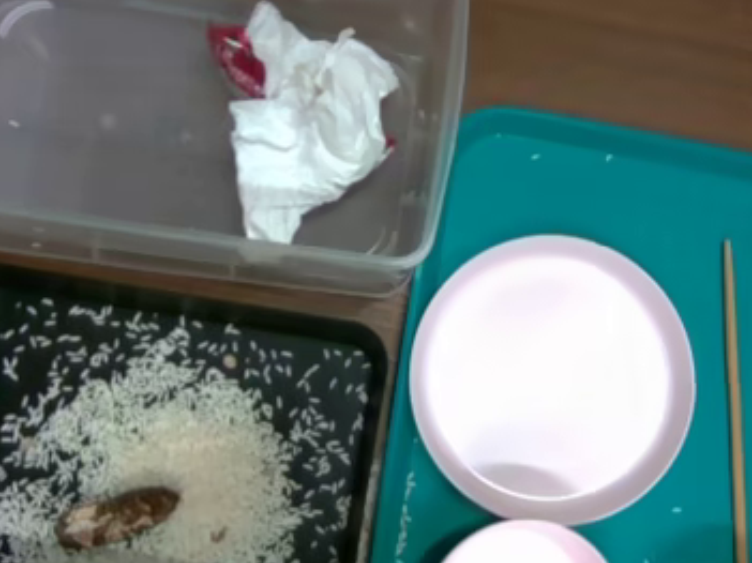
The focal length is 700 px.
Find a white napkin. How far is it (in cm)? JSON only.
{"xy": [309, 140], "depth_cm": 41.5}
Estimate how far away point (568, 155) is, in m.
0.483
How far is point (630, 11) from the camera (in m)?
0.504
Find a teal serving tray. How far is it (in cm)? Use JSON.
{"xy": [645, 193], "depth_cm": 48.7}
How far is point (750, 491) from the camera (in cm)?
47.3
